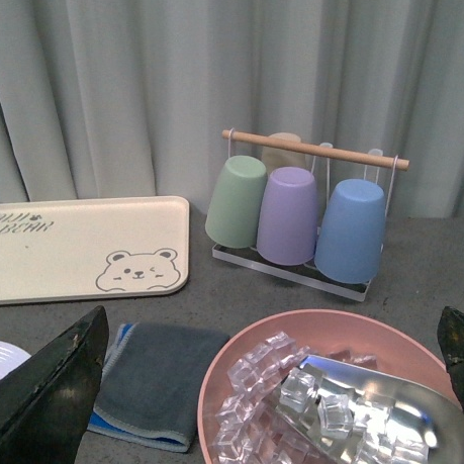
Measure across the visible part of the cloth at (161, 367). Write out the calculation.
Physical size ≈ 13.0 cm
Opposite edges: (142, 443), (173, 325)
Size in the image = √((173 − 142)² + (443 − 325)²) = 122 px
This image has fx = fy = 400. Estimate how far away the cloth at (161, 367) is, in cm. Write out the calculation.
Distance = focal length × physical size / size in the image = 400 × 13.0 / 122 = 42.6 cm
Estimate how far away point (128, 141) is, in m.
0.681
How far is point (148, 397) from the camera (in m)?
0.393
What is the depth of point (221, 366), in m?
0.319
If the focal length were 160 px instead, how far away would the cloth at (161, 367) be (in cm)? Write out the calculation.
Distance = focal length × physical size / size in the image = 160 × 13.0 / 122 = 17.0 cm
